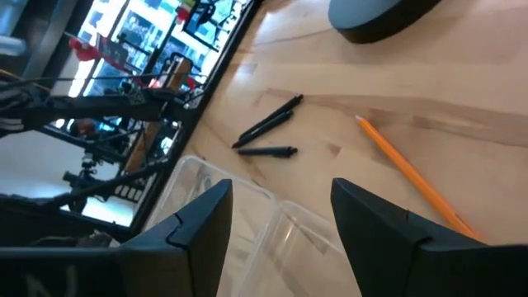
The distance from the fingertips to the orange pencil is 4.4 inches.
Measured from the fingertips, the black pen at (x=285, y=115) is 9.8 inches away.
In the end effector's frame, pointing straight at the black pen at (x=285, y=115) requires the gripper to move down.
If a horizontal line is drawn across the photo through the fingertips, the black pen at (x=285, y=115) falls above it.
